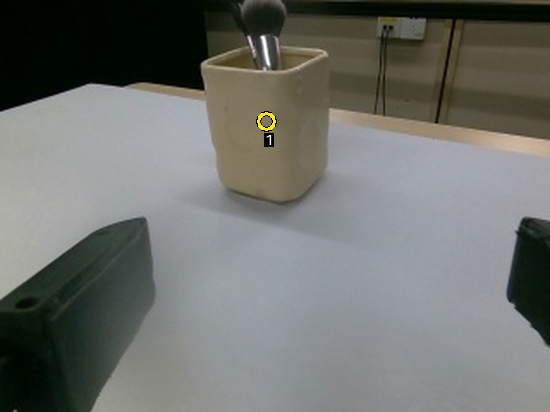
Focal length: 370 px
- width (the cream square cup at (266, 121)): 9.4 centimetres
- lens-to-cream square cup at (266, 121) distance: 26.6 centimetres
